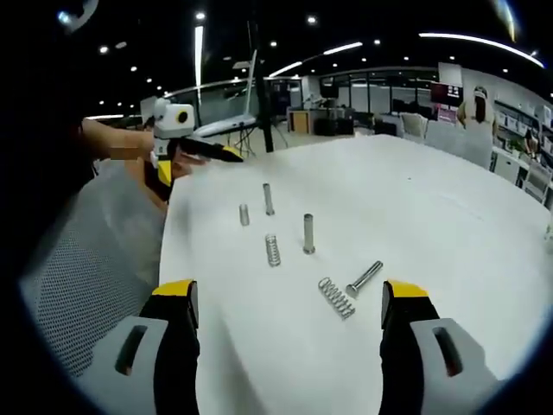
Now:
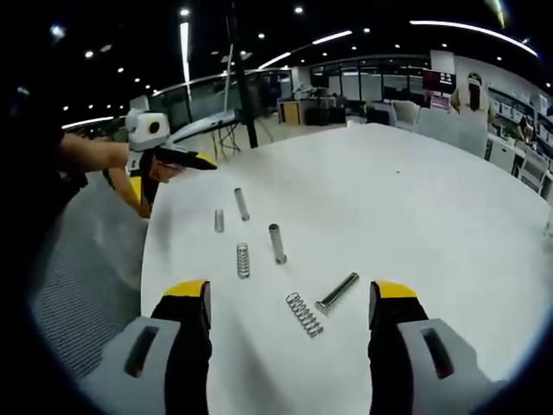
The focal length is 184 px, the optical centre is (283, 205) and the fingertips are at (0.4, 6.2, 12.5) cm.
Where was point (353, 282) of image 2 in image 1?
[378, 269]
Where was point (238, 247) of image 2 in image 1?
[267, 238]
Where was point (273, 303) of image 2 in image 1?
[304, 289]
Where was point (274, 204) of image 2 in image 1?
[298, 201]
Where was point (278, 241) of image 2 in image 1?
[310, 231]
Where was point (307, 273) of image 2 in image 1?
[335, 261]
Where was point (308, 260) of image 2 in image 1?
[335, 250]
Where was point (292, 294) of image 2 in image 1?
[324, 279]
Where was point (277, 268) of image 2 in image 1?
[307, 257]
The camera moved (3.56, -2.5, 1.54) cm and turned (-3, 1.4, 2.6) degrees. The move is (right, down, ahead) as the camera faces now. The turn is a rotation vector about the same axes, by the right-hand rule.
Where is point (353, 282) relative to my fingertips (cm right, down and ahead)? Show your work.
Same point in image 1: (378, 269)
Lens distortion: significant, but it mostly cancels in the depth
Without the rotation = (378, 269) rotated by (3, -1.4, -2.6) degrees = (373, 254)
Parallax in y = 254 - 282 = -28 px
Pixels from centre = 254 - 205 = 49 px
Depth = (focal length * move down - pixels from centre * move ahead) / parallax = (184 * (-2.5) - 49 * 1.54) / (-28) = (-460 - 75.46) / (-28) = -535.46 / (-28) = 19.1 cm
Right of the camera: about 8.2 cm
Down from the camera: about 9.1 cm
Offset = (right, down, depth) - fingertips = (8.2, 9.1, 19.1) - (0.4, 6.2, 12.5) = (7.8, 2.9, 6.6) cm
Would closing now pinch that exact spot? no
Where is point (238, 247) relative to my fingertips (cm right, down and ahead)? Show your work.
Same point in image 1: (267, 238)
Lens distortion: small
Without the rotation = (267, 238) rotated by (3, -1.4, -2.6) degrees = (264, 229)
Parallax in x = 264 - 238 = 26 px
Pixels from centre = 264 - 283 = -19 px
Depth = (focal length * move right - pixels from centre * move ahead) / parallax = (184 * 3.56 - (-19) * 1.54) / 26 = (655.04 - (-29.26)) / 26 = 684.3 / 26 = 26.3 cm
Right of the camera: about -6.6 cm
Down from the camera: about 6.3 cm
Offset = (right, down, depth) - fingertips = (-6.6, 6.3, 26.3) - (0.4, 6.2, 12.5) = (-7.0, 0.1, 13.8) cm
Would closing now pinch that exact spot? no
